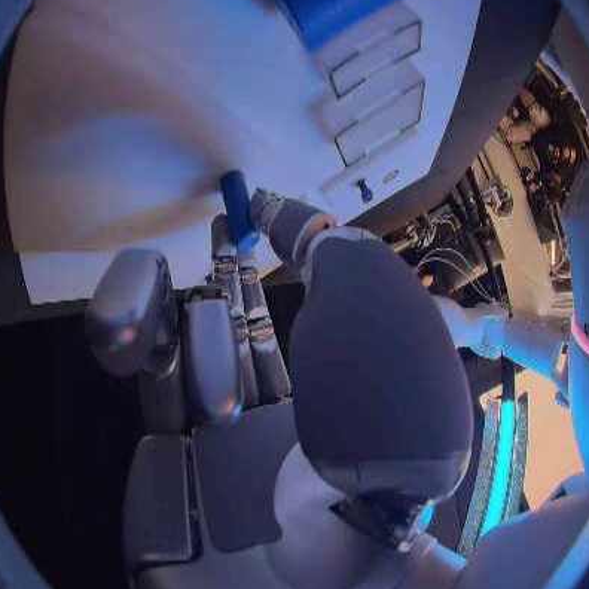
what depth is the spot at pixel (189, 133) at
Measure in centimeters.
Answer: 8.3 cm
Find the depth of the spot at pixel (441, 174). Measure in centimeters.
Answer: 30.8 cm
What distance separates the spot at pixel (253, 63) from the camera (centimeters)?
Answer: 6.6 cm
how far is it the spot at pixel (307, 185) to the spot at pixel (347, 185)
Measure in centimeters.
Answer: 5.1 cm
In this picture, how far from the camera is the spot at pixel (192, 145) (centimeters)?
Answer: 9.0 cm
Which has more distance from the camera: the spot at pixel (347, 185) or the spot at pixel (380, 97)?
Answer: The spot at pixel (347, 185)
